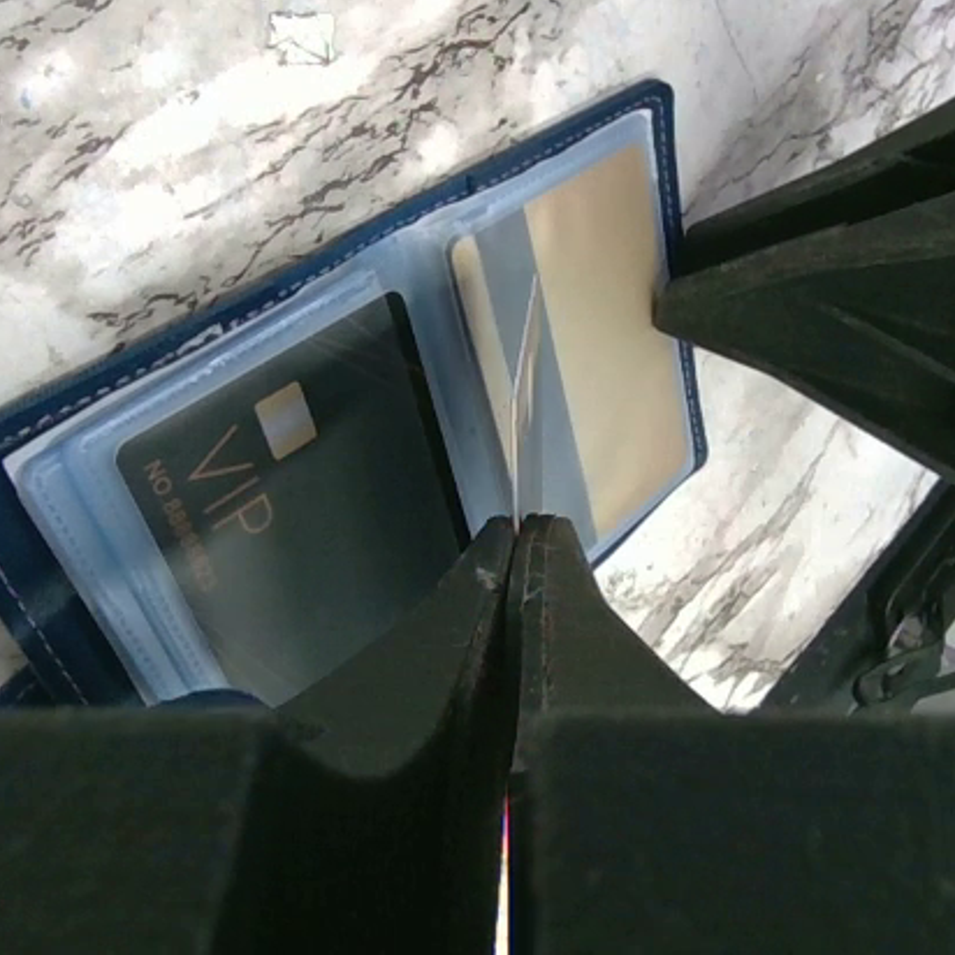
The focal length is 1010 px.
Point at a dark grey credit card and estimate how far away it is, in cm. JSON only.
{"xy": [290, 478], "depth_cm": 17.1}
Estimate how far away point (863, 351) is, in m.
0.213
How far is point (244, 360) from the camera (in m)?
0.159
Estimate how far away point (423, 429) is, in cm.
19.0
